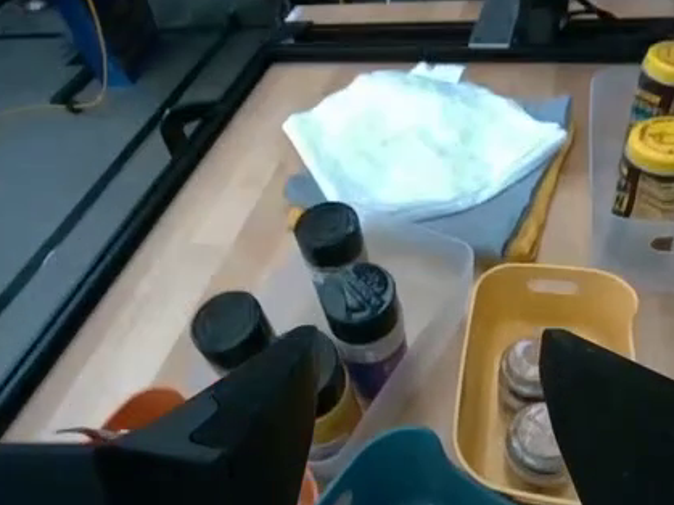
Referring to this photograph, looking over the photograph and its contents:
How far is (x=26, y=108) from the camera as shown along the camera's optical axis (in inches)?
108.04

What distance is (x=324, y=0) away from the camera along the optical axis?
2.378 metres

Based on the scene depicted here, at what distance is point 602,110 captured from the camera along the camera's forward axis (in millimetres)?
459

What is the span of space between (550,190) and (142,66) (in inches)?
109.16

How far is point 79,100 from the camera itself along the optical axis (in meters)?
2.692

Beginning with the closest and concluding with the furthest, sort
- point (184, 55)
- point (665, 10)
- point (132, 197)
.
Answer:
point (665, 10)
point (132, 197)
point (184, 55)

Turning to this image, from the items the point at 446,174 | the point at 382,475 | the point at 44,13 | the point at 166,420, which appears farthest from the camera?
the point at 44,13

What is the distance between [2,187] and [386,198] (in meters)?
2.336

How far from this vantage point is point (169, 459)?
5.3cm

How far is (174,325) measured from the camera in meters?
0.457

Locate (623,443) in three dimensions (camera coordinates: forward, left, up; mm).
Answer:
(72, -42, -28)

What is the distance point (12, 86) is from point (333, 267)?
327.8 centimetres

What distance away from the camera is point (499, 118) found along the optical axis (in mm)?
536

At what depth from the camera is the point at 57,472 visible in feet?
0.120

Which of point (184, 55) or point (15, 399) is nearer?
point (15, 399)

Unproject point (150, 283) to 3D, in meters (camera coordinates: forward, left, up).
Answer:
(0.497, 0.173, -0.029)

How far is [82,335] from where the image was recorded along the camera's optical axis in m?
0.469

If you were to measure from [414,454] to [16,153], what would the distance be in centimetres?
270.1

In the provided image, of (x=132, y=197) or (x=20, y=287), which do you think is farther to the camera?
(x=132, y=197)

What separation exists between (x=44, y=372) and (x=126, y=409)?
14.7cm

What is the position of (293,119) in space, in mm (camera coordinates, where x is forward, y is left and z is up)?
(606, 49, 153)

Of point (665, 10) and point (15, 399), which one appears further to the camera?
point (665, 10)

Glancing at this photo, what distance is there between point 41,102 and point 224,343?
2960 mm
